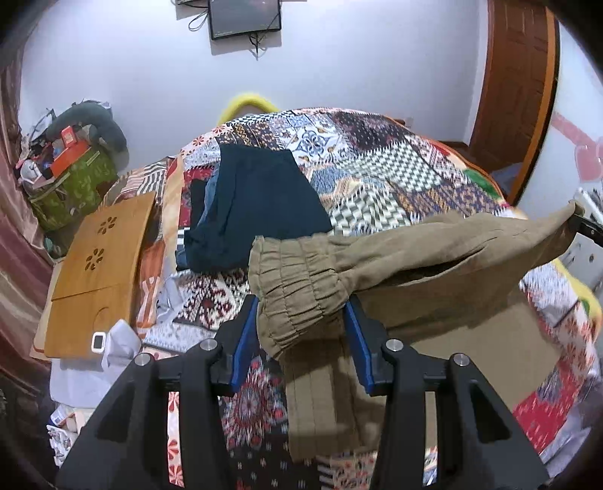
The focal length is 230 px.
Input: What is the distance between the camera and the khaki pants located at <415, 256>? I need it in cm. Write "null" for anything that's not in the picture.
Output: 12.1 cm
